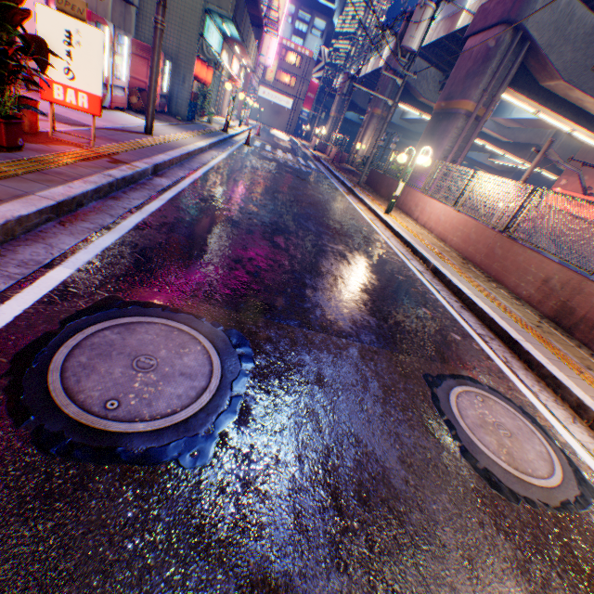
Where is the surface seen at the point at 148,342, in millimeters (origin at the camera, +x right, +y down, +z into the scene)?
(-1121, 341, 2248)

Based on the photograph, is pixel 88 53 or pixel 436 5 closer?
pixel 88 53

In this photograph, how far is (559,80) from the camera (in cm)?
1288

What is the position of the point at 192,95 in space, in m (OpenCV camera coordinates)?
(-4.80, -9.29, 13.66)

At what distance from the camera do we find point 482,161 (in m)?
48.5

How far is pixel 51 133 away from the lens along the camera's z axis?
188 inches

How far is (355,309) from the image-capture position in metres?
3.94

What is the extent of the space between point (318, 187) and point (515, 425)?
1112cm

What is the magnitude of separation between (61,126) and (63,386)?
6208 mm

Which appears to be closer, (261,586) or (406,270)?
(261,586)

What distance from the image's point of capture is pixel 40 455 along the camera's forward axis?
4.68 feet

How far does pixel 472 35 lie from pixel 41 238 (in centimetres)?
1971

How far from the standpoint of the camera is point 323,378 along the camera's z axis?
2.59m

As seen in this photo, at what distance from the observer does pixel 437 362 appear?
3.52 metres

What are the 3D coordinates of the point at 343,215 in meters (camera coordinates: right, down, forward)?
(1.43, -2.47, 9.04)

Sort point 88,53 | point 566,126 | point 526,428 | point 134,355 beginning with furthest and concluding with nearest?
point 566,126, point 88,53, point 526,428, point 134,355

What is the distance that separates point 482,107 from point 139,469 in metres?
17.9

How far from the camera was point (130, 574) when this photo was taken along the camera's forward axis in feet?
3.94

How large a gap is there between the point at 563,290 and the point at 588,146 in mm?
29596

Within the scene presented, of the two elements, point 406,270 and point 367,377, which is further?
point 406,270

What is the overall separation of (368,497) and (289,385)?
2.97 ft

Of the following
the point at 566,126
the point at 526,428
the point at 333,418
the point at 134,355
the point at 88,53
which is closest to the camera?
the point at 134,355

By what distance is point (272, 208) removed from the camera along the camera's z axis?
22.4 ft
